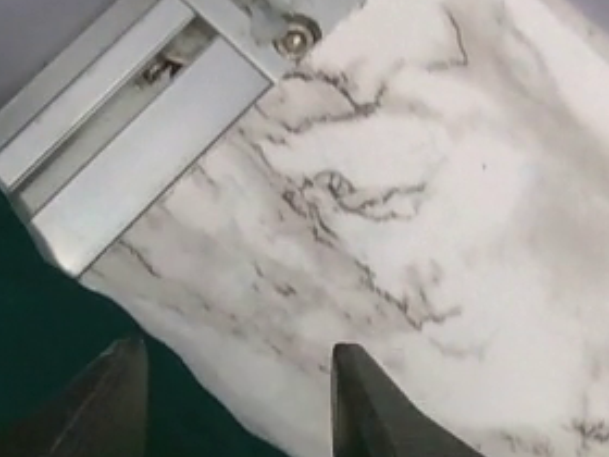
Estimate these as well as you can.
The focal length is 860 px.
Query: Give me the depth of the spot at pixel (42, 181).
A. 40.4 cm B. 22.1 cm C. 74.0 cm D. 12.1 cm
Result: B
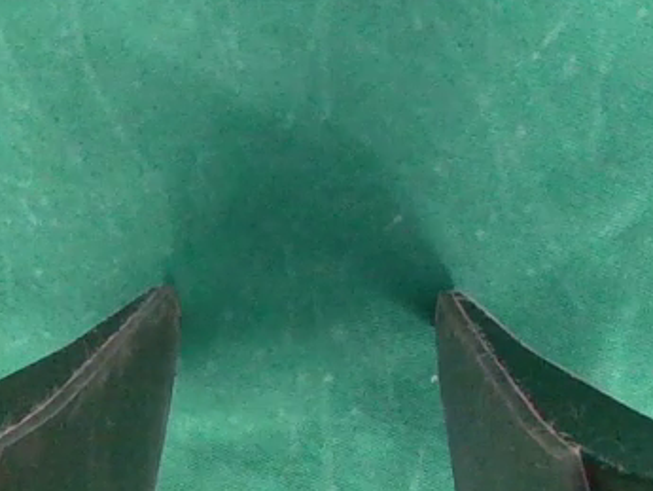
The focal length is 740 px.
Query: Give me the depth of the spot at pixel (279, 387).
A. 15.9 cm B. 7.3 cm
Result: A
